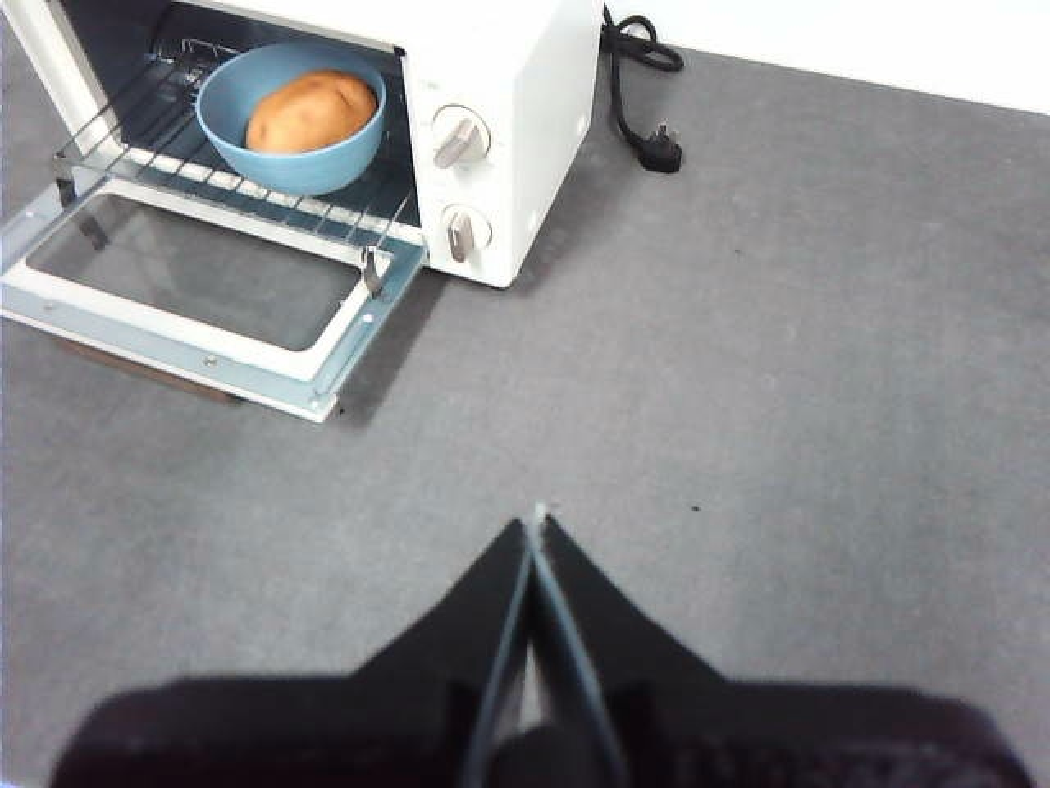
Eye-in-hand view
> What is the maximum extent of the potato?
8.5 cm.
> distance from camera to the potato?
47.2 cm.
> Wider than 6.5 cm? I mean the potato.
No.
